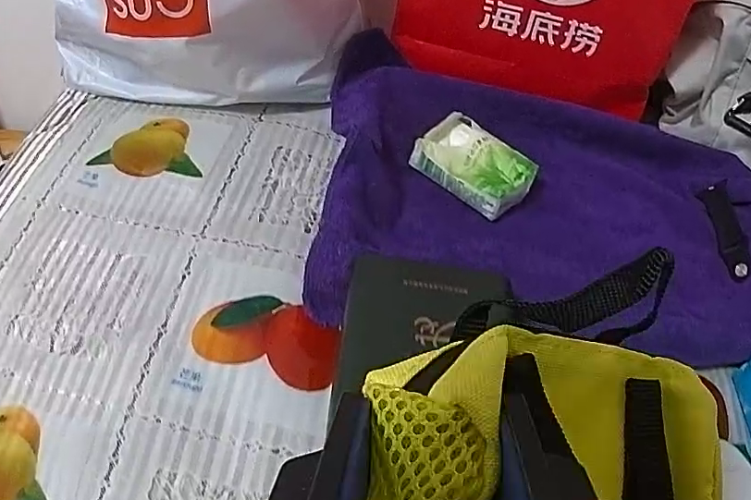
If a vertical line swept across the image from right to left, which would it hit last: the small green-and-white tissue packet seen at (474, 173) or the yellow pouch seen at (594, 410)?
the small green-and-white tissue packet
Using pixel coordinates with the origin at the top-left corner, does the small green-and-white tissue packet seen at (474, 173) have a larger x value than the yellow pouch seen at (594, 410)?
no
